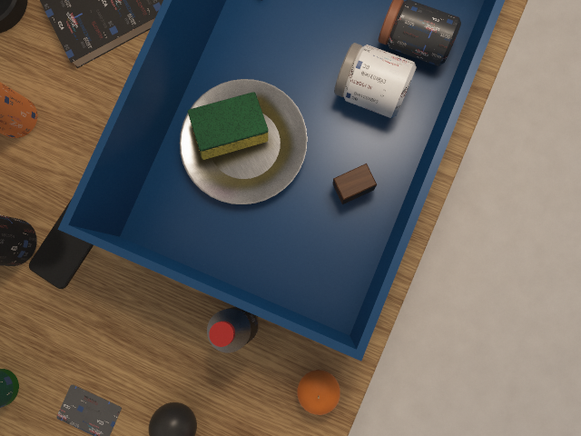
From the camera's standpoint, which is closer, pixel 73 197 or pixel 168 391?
pixel 73 197

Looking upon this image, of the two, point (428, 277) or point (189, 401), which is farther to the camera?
point (428, 277)

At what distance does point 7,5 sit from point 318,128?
53.0cm

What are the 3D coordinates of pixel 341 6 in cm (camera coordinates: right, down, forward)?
(8.1, -33.4, 84.4)

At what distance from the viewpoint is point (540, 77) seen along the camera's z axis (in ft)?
5.29

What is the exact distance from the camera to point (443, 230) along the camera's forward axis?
62.05 inches

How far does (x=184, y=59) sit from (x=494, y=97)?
1137mm

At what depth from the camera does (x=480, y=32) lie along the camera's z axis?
685mm

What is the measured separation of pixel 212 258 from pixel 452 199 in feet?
3.24

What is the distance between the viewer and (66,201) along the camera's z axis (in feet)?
2.74

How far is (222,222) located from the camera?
814mm

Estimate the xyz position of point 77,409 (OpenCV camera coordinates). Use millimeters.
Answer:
(-318, 285, 795)

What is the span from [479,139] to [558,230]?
34.9 cm

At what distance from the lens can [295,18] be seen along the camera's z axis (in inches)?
33.33

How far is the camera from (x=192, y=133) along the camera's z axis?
81.9 centimetres

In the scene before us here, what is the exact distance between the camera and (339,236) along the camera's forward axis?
2.625ft

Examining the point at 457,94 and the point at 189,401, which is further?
the point at 189,401
